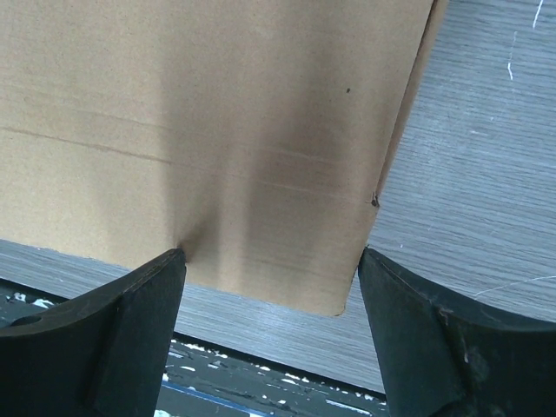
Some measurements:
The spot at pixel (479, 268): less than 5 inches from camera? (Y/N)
N
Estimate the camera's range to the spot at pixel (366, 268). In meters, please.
Roughly 0.136 meters
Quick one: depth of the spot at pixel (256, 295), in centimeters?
Roughly 15.1 centimeters
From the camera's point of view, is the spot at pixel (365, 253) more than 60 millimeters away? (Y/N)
Y
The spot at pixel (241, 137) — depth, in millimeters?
Roughly 124 millimeters
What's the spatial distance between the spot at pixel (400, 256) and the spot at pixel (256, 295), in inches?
Roughly 4.3 inches
